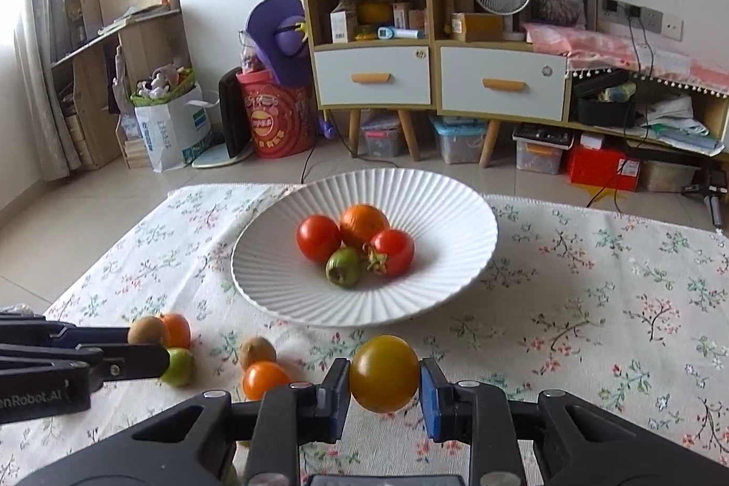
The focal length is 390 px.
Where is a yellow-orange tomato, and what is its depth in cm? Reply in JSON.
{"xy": [262, 376], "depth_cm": 22.8}
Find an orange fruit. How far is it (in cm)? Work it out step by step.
Location: (361, 221)
Edges: (342, 238), (378, 209)
Span in the image = √((378 - 342)² + (238 - 209)²) = 46 px
Real span ≈ 3.8 cm
Distance from the camera = focal length · real span / span in the image = 390 · 3.8 / 46 = 32.2 cm
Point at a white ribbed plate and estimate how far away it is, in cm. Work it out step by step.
Location: (453, 226)
Edges: (232, 268), (497, 227)
Span in the image = √((497 - 232)² + (268 - 227)²) = 268 px
Real span ≈ 20.5 cm
Distance from the camera = focal length · real span / span in the image = 390 · 20.5 / 268 = 29.8 cm
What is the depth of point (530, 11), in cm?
98.8
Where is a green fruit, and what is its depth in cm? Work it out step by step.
Location: (344, 269)
Edges: (344, 247), (344, 287)
Span in the image = 287 - 247 = 40 px
Real span ≈ 3.0 cm
Distance from the camera = focal length · real span / span in the image = 390 · 3.0 / 40 = 29.2 cm
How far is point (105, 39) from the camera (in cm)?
121.4
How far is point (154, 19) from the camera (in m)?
1.257
